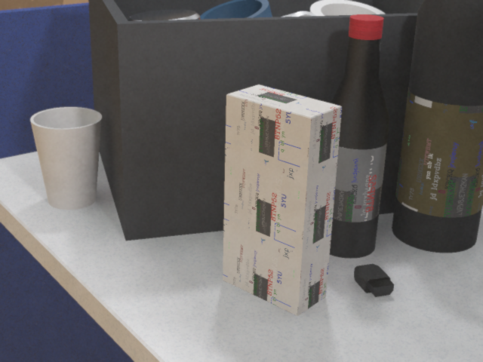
Report the depth difference of the cup at [69, 154] with respect to the box at [279, 194]. In millimetres, please.
Roughly 174 mm
Guess how far point [228, 156] is from the lens. In millimetres, please.
Roughly 640 mm
How much farther into the scene does point [96, 56] lie than the bottle at [360, 142], in millimetres?
Roughly 208 mm
So how far away from us is the plug at [373, 280] in this picture, in millimetres?
Roughly 674 mm
Depth estimate for point [266, 197], please. In millimetres, please.
Roughly 625 mm
Work out how far point [370, 202] is from the camera's viewpoint. In millimetres, please.
Roughly 718 mm
How far from the camera would you say point [149, 161] is, in millimetres?
Roughly 731 mm
What is the Euclidean distance between point [136, 218] and the cup at [69, 154], in millimetres?
Roughly 106 mm
